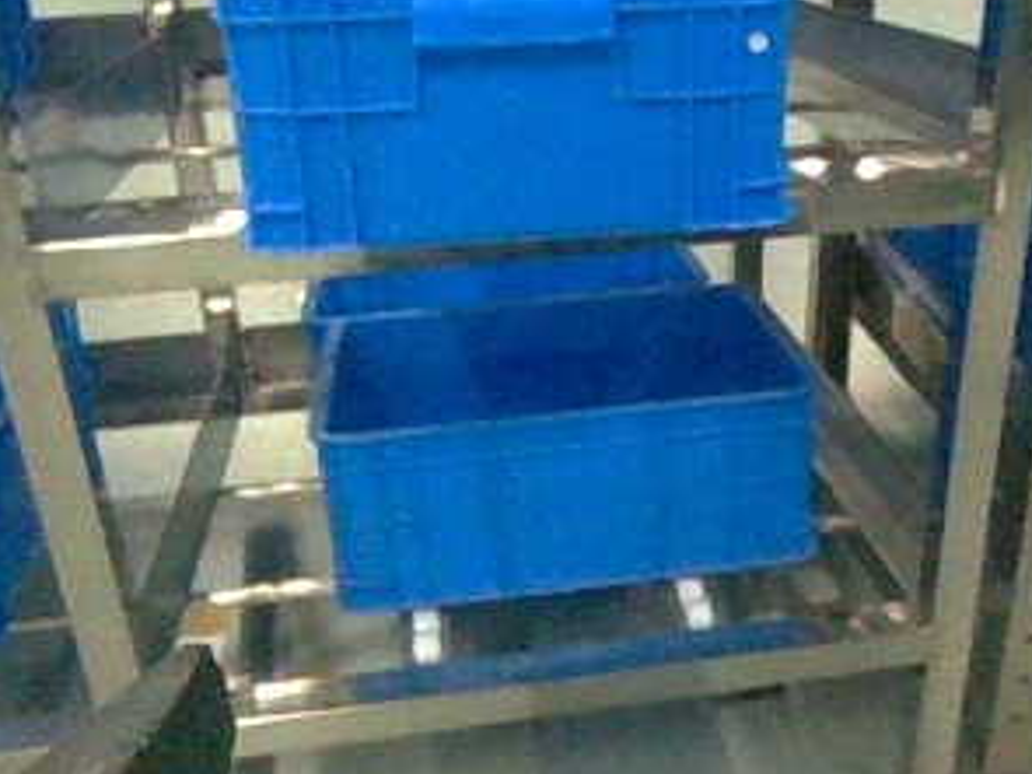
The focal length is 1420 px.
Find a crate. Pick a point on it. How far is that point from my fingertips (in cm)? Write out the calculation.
Where the fingertips would meet: pixel (815, 665), depth ≈ 10.0 cm
Crate: pixel (589, 439), depth ≈ 116.1 cm
Ahead = object depth - fingertip depth = 116.1 - 10.0 = 106.1 cm
Right of the fingertips ≈ -9.3 cm
Down from the fingertips ≈ 5.5 cm
Total distance = sqrt(ahead^2 + right^2 + down^2) = sqrt(106.1^2 + (-9.3)^2 + 5.5^2) = 106.6 cm
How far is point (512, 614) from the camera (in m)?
1.273
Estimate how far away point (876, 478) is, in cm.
143.5
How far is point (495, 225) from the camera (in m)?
0.809
